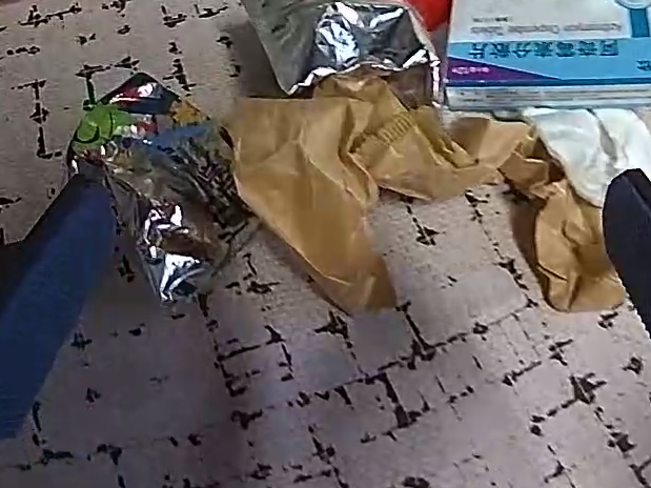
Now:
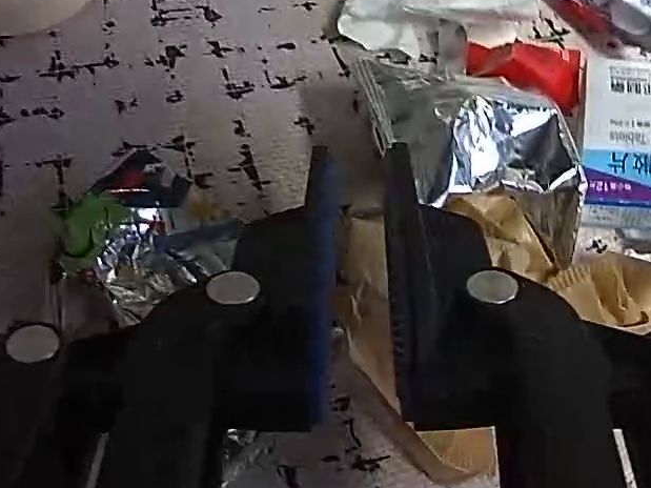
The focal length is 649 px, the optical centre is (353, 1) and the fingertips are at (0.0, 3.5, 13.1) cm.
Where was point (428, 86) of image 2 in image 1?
out of view
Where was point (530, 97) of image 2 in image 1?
[396, 3]
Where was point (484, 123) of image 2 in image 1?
[347, 22]
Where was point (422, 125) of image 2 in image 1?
[293, 27]
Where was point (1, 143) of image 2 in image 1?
out of view
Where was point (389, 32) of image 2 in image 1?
out of view
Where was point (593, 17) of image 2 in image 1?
out of view
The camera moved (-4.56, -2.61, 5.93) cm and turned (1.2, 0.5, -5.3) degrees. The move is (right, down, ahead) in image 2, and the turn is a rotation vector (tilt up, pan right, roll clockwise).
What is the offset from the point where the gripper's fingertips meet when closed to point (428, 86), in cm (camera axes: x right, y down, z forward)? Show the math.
Match in image 1: out of view, so can't triangulate
Depth by eye ≈ 19.6 cm
Right of the camera = (x − centre x) × depth / focal length = (428 − 353) × 19.6 / 649 = 2.3 cm
Down from the camera = (y − centre y) × depth / focal length = (86 − 1) × 19.6 / 649 = 2.6 cm
Offset = (right, down, depth) − fingertips = (2.3, 2.6, 19.6) − (0.0, 3.5, 13.1) = (2.3, -0.9, 6.5) cm
If I closed now, would that point be between the fingertips? no
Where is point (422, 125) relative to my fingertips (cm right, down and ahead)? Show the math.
Match in image 1: (293, 27)
Lens distortion: small
With the camera's turn undone = (293, 27) rotated by (-1.2, -0.5, 5.3) degrees = (284, 35)
Parallax in x = 284 − 422 = -138 px
Pixels from centre = 284 − 353 = -69 px
Depth = (focal length × move right − pixels from centre × move ahead) / parallax = (649 × (-4.56) − (-69) × 5.93) / (-138) = (-2959.44 − (-409.17)) / (-138) = -2550.27 / (-138) = 18.5 cm
Right of the camera = (x − centre x) × depth / focal length = (422 − 353) × 18.5 / 649 = 2.0 cm
Down from the camera = (y − centre y) × depth / focal length = (125 − 1) × 18.5 / 649 = 3.5 cm
Offset = (right, down, depth) − fingertips = (2.0, 3.5, 18.5) − (0.0, 3.5, 13.1) = (2.0, 0.0, 5.4) cm
If I closed now, would that point be between the fingertips? no
